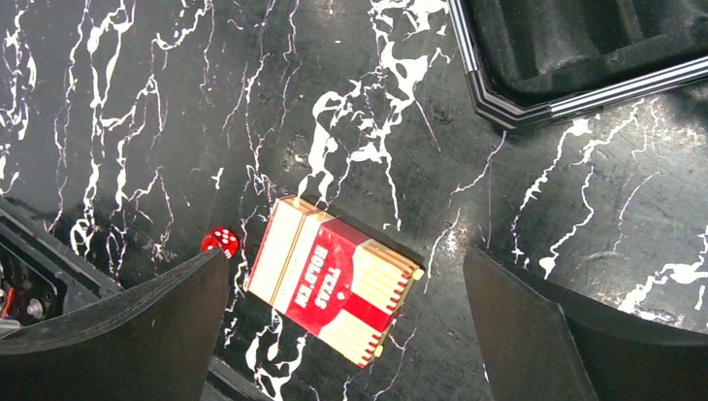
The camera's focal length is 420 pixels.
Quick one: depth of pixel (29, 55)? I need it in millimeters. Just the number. 366
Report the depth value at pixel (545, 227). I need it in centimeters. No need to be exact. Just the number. 21
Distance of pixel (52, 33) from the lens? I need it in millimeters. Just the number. 349
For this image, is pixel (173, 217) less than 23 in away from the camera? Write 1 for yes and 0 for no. 1
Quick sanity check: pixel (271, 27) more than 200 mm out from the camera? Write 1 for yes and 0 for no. 1
